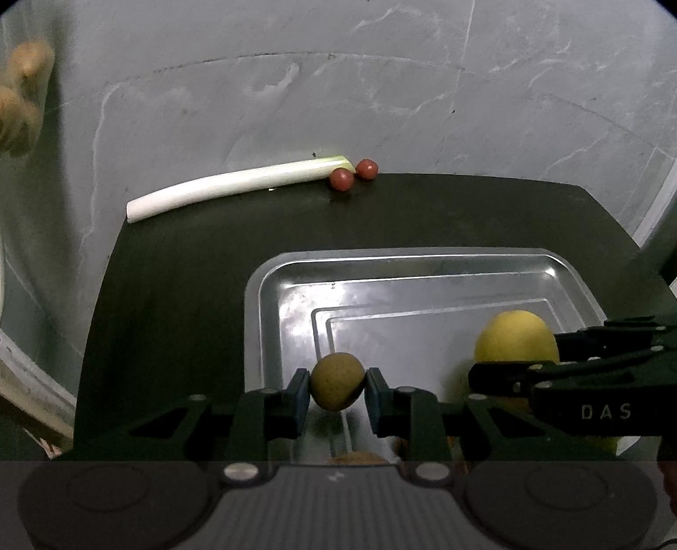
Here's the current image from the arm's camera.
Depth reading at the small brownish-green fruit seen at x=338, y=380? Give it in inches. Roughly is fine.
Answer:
about 6 inches
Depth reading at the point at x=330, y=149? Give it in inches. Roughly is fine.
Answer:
about 13 inches
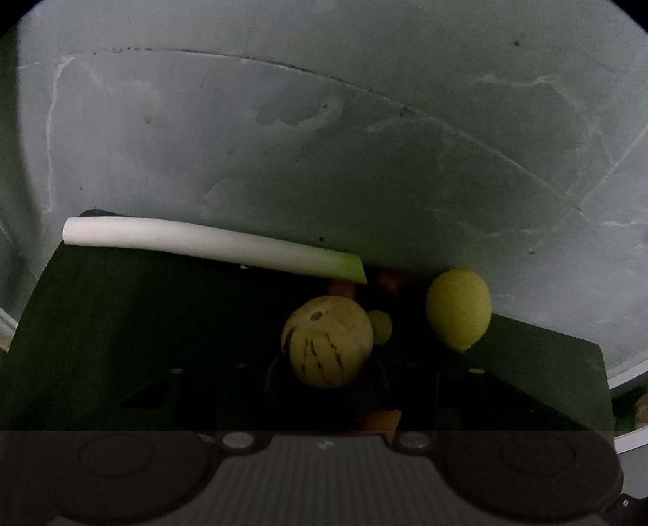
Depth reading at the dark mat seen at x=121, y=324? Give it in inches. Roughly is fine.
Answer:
about 6 inches
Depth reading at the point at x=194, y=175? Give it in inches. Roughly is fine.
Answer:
about 7 inches
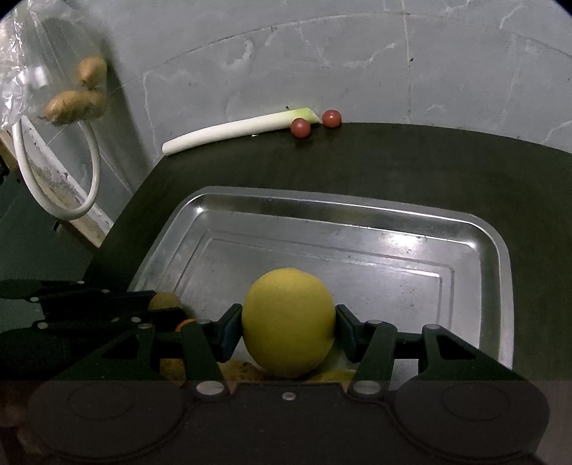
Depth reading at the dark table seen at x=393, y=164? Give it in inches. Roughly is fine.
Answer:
about 10 inches
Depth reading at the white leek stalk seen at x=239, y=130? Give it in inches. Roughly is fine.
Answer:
about 13 inches
